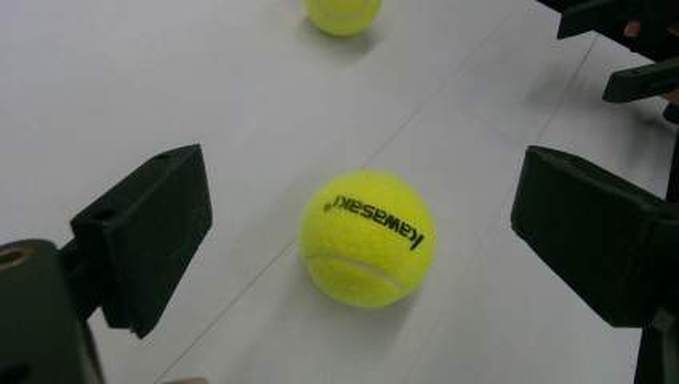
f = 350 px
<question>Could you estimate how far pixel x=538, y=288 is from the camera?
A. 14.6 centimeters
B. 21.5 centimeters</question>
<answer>B.</answer>
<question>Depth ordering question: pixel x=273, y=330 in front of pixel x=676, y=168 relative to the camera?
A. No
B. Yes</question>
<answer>B.</answer>
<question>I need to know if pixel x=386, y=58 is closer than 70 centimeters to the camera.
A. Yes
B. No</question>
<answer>A.</answer>
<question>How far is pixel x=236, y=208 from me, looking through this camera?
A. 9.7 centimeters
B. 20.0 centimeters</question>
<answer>B.</answer>
